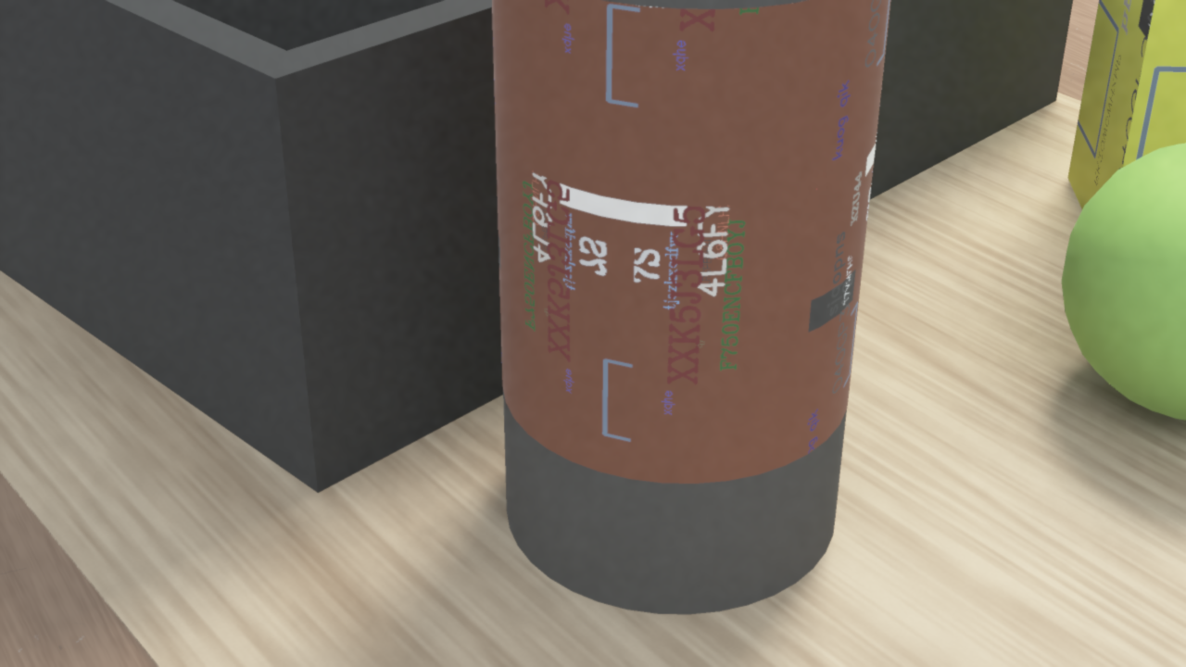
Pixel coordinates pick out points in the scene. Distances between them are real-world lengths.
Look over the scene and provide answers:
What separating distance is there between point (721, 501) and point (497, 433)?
0.101m

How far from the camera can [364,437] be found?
0.442 metres

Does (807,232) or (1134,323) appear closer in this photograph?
(807,232)

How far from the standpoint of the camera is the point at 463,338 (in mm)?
457

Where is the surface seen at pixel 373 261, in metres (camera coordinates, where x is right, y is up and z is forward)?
(-0.057, 0.019, 0.420)

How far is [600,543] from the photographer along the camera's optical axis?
0.390 m

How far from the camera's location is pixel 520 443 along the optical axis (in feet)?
1.307

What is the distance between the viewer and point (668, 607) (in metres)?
0.395

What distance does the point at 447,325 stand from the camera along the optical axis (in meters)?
0.449

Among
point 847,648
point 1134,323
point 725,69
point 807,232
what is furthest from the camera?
point 1134,323

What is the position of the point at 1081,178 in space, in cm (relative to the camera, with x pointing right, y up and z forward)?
(17.7, 5.6, 58.4)

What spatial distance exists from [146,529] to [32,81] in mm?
140

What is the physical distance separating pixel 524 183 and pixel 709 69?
55 millimetres

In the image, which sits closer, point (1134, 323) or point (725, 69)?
point (725, 69)

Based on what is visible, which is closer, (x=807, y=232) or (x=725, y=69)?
(x=725, y=69)

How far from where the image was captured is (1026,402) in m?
0.477

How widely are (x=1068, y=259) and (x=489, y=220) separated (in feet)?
0.545

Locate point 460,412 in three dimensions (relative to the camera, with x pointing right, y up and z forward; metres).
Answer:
(-0.038, -0.023, 0.468)

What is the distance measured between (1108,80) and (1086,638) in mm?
236

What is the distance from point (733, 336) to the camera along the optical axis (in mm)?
355

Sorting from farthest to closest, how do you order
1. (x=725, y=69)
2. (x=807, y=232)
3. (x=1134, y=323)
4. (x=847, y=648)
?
(x=1134, y=323) → (x=847, y=648) → (x=807, y=232) → (x=725, y=69)

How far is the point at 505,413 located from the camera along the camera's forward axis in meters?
0.409

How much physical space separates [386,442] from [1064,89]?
37.1cm
